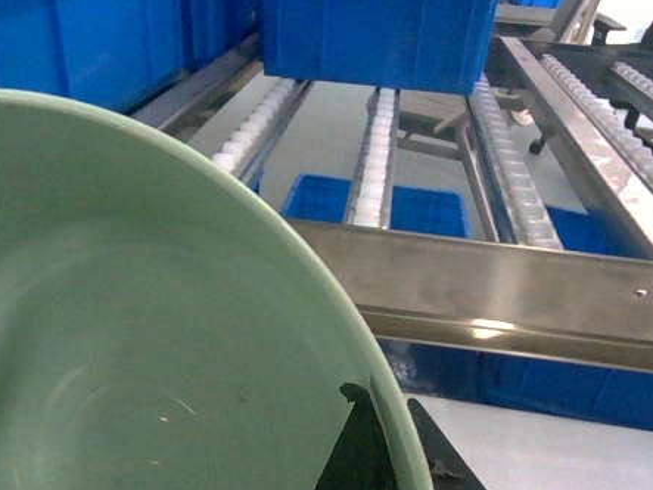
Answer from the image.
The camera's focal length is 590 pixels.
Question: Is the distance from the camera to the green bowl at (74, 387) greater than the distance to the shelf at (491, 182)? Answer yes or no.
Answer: No

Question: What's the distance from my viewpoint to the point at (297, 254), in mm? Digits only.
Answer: 72

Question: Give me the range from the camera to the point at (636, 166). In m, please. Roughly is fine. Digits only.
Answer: 0.67

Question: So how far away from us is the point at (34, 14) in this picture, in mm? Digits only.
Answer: 491

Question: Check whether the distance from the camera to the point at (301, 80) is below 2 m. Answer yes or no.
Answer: Yes

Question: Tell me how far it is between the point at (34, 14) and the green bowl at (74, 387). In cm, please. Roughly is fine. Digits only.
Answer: 47

